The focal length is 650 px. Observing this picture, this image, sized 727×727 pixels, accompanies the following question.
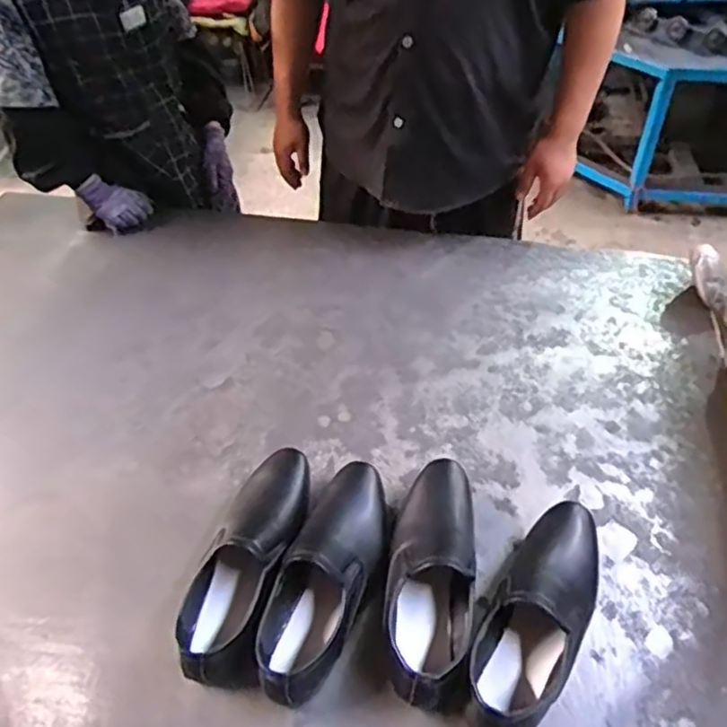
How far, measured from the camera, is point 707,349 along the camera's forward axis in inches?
41.65

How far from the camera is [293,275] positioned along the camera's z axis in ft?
3.948

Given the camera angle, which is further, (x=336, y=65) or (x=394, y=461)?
(x=336, y=65)

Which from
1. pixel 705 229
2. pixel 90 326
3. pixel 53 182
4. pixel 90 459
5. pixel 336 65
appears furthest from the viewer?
pixel 705 229

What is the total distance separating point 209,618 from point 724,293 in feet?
3.159

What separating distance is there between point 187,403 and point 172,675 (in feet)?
1.317

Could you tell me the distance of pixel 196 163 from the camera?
1.389m

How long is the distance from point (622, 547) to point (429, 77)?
0.789 meters

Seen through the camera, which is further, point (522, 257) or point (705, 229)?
point (705, 229)

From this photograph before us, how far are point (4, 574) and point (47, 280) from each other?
576 millimetres

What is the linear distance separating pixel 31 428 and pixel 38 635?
29.8cm

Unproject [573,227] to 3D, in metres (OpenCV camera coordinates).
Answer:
(0.814, -0.526, 2.501)

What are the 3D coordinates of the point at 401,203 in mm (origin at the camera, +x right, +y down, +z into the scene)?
(73, -305, 1233)

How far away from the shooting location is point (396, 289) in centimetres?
115.4

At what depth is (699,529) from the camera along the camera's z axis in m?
0.820

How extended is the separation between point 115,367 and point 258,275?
32.0cm

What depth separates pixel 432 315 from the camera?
3.624 ft

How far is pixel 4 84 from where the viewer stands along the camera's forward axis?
3.766ft

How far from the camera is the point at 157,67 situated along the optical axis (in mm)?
1286

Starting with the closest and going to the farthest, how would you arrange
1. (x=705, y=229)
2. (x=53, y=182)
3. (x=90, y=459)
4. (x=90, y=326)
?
(x=90, y=459)
(x=90, y=326)
(x=53, y=182)
(x=705, y=229)

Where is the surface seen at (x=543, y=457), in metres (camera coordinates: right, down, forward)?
(0.251, 0.131, 0.903)

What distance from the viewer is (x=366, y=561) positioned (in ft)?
2.575
